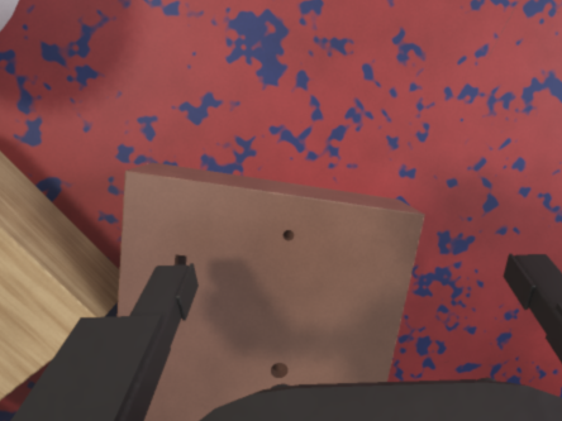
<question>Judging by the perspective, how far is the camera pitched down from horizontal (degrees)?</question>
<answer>79</answer>
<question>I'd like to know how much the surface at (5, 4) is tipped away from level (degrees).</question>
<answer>90</answer>
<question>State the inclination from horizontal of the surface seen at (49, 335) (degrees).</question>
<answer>0</answer>
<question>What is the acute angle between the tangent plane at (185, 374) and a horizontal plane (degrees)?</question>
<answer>0</answer>
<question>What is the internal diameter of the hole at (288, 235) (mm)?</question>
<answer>4</answer>
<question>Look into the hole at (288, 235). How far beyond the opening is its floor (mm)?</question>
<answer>5</answer>
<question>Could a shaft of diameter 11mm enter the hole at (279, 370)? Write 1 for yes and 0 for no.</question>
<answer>0</answer>
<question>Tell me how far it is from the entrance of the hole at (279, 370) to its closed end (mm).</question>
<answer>6</answer>
